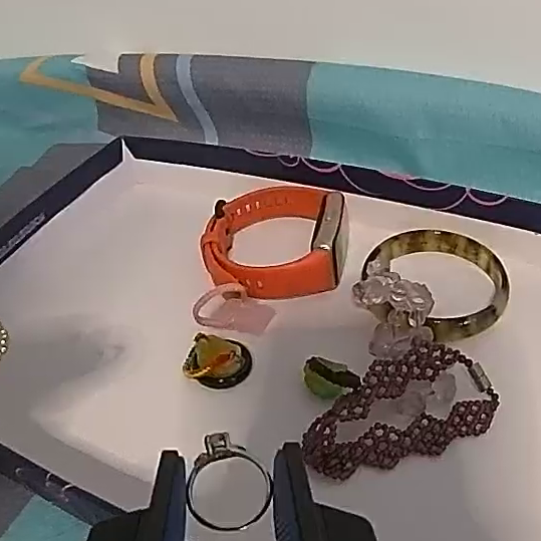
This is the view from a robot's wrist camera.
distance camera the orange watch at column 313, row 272 24.3cm.
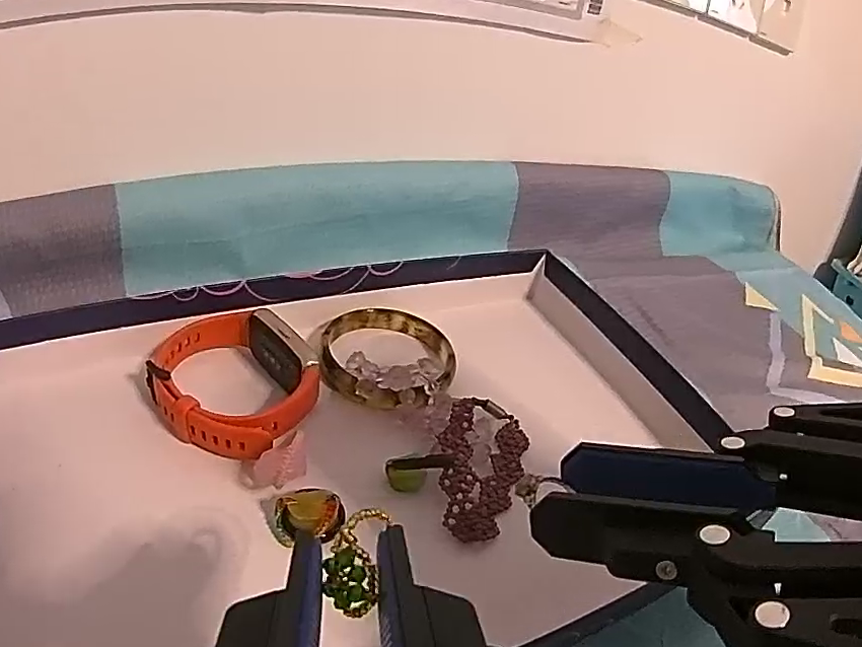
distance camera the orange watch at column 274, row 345 25.3cm.
